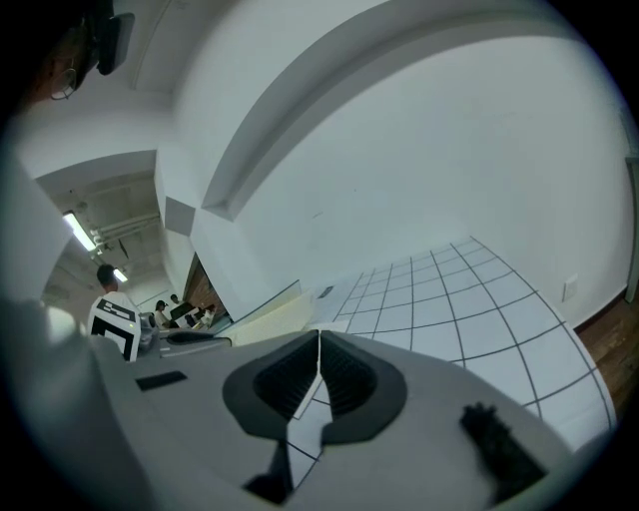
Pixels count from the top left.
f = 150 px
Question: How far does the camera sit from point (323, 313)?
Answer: 41.6 centimeters

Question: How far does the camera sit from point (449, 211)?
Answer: 36.3 centimeters

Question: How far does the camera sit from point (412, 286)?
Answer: 31.4 centimeters

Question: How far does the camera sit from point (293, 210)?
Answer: 62.7 centimeters

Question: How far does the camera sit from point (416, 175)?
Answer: 37.4 centimeters

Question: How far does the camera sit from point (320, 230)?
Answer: 59.8 centimeters

